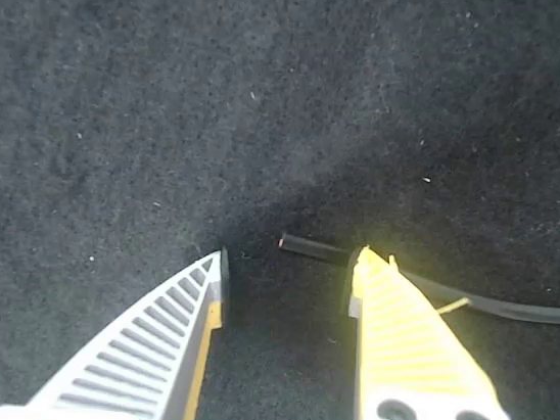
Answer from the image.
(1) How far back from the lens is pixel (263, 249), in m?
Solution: 0.114 m
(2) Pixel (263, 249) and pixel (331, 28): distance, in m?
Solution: 0.053 m
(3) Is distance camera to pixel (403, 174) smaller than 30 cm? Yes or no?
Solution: Yes
